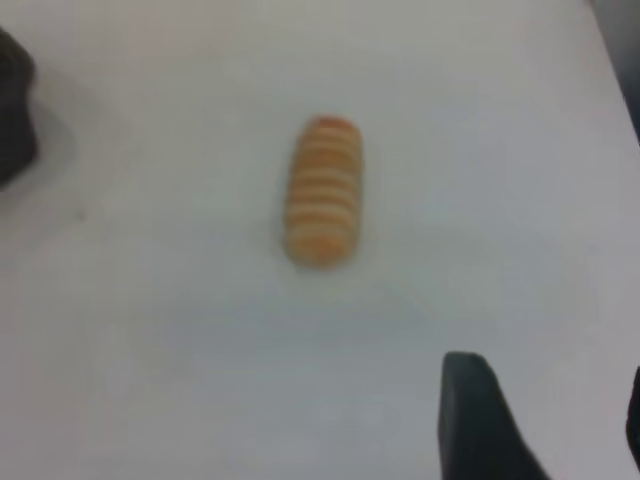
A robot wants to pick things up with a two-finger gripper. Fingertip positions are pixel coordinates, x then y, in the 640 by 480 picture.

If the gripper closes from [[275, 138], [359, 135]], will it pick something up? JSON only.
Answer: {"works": false, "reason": "slips"}

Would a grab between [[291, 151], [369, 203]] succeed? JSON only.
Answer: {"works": true}

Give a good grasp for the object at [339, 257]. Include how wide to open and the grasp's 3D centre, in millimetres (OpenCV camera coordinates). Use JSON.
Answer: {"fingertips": [[277, 192], [373, 199]], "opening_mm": 84, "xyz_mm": [9, -43, 534]}

